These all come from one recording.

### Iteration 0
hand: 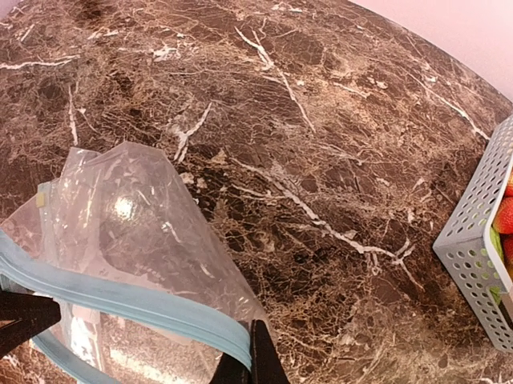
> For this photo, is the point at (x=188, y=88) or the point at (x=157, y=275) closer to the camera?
point at (x=157, y=275)
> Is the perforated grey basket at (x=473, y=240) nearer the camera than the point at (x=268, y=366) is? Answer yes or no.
No
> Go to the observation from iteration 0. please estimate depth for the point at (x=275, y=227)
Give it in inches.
9.1

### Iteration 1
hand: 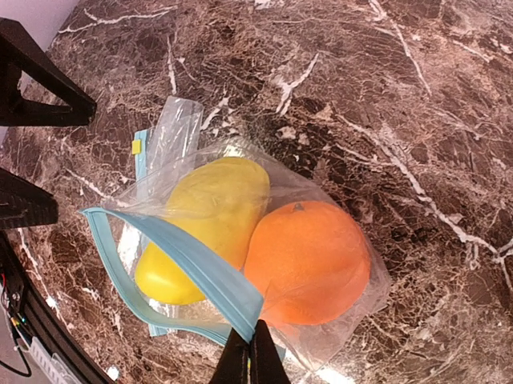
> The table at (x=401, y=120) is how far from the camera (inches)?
7.7

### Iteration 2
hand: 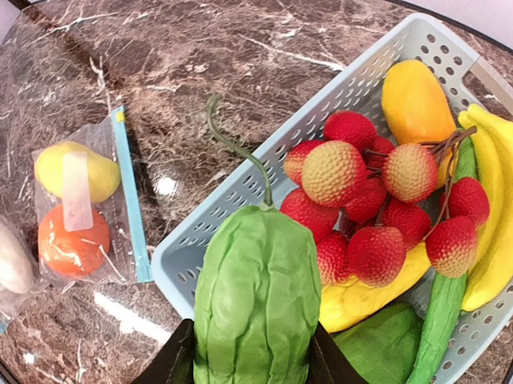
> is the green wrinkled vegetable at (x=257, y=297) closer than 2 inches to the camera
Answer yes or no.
No
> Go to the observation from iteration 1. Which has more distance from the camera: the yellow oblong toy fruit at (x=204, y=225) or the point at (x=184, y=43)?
point at (x=184, y=43)
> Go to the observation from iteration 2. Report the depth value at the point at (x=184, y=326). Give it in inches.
3.3
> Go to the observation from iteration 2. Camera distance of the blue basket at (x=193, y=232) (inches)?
6.9
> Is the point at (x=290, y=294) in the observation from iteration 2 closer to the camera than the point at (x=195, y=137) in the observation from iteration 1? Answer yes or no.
Yes
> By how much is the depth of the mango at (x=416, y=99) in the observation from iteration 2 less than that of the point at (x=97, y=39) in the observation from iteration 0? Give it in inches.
3.8
